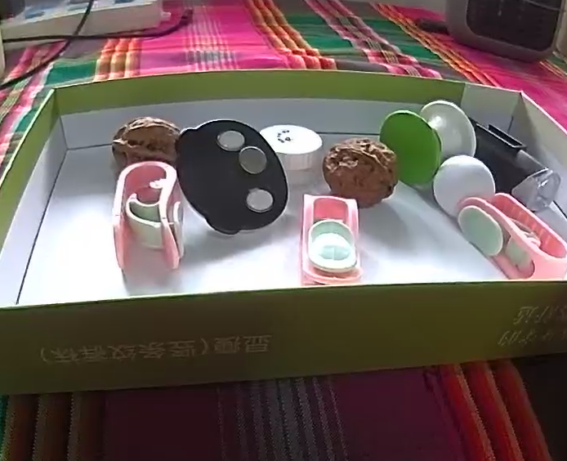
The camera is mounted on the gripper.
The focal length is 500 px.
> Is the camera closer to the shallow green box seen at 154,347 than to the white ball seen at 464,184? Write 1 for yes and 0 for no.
1
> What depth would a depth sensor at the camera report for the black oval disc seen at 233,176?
17.8 centimetres
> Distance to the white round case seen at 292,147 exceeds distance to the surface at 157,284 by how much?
4.0 centimetres
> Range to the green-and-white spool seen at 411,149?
21.1 centimetres
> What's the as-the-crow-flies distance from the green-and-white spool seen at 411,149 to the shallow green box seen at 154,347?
14.3 centimetres
